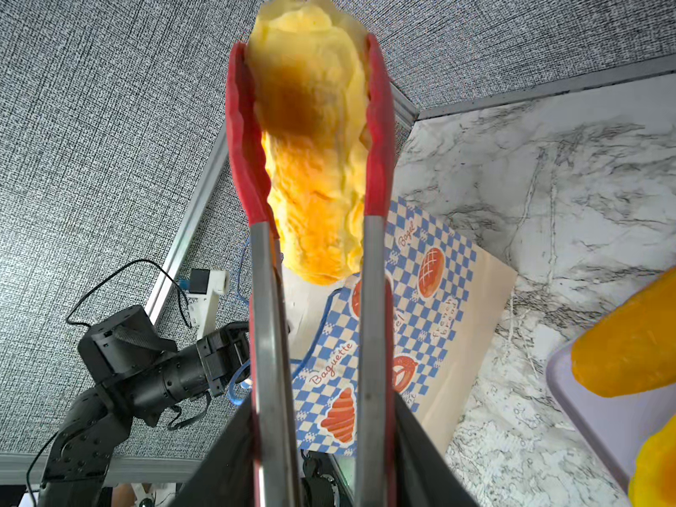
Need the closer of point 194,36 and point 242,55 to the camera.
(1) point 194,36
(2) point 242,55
(2)
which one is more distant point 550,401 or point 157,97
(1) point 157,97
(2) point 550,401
(1)
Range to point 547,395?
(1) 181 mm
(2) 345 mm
(2)
